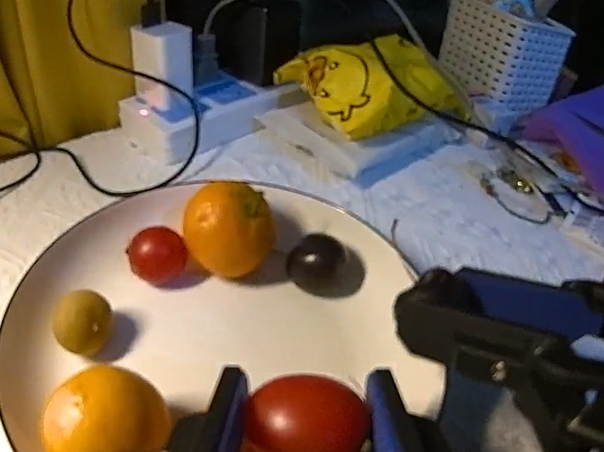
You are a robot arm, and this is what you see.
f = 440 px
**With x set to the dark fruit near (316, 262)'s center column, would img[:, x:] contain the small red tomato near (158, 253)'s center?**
no

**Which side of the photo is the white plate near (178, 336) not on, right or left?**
right

